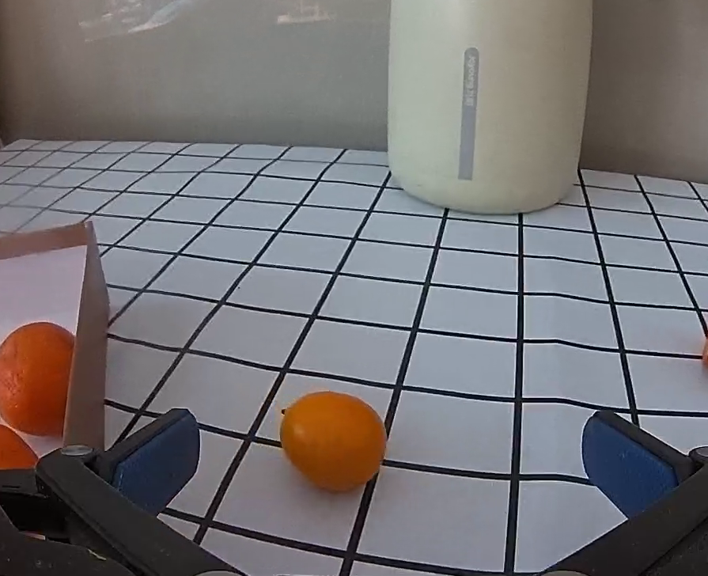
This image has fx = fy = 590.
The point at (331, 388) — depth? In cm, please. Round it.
Estimated at 23 cm.
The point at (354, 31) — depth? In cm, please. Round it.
Estimated at 45 cm.
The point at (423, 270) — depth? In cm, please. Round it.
Estimated at 30 cm.
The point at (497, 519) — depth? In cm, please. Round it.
Estimated at 17 cm.
